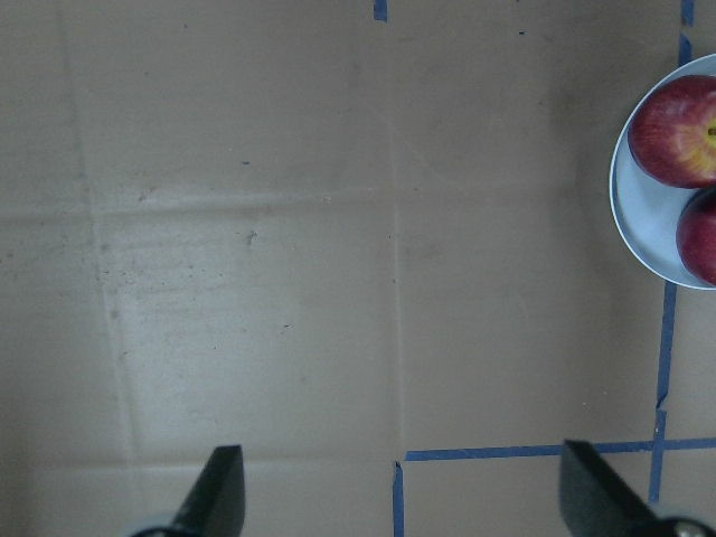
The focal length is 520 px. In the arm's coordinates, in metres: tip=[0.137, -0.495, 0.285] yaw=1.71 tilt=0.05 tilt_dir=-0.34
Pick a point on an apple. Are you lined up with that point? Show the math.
Apple: at (672, 131)
Spot straight below the gripper: (383, 291)
Error right in the image ≈ 0.193 m
Error up in the image ≈ 0.119 m
Image right, in the arm's axes = (cos(yaw), sin(yaw)) = (cos(1.71), sin(1.71)) = (-0.139, 0.990)
Image up, in the arm's axes = (-sin(yaw), cos(yaw)) = (-0.990, -0.139)
Move = error right × image right + error up × image up = 0.193 × (-0.139, 0.990) + 0.119 × (-0.990, -0.139) = (-0.145, 0.175) m
Target = tip + move = (0.137, -0.495) + (-0.145, 0.175) = (-0.008, -0.320) m
Length of the move = √((-0.145)² + 0.175²) = 0.227 m
Lined up (within 0.02 m)? 0.227 ≥ 0.02, so no
